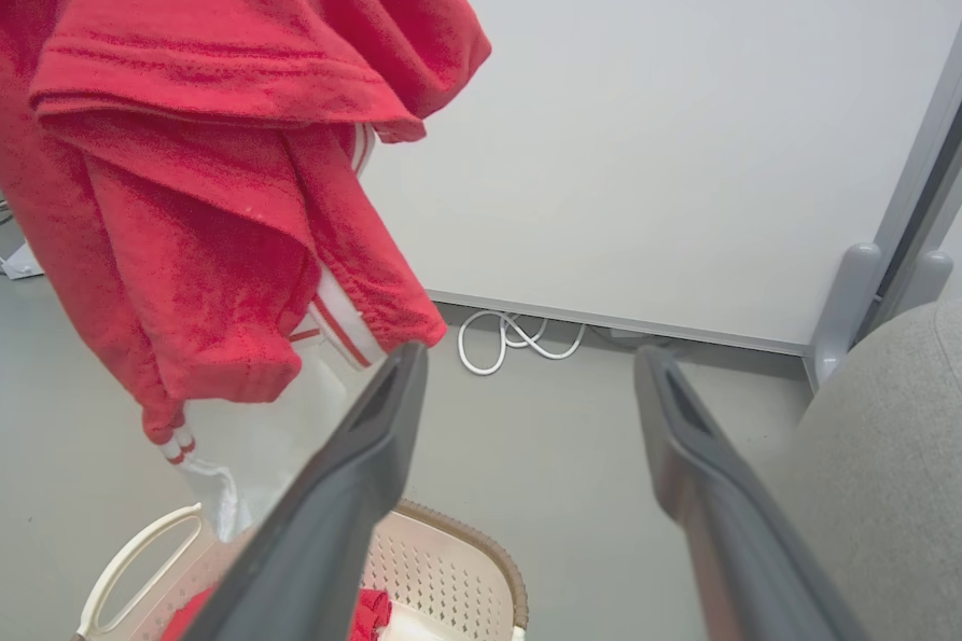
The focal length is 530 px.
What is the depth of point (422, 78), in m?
0.193
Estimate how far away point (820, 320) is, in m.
0.701
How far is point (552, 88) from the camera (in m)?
0.611
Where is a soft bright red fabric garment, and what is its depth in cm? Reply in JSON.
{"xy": [181, 80], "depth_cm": 13.0}
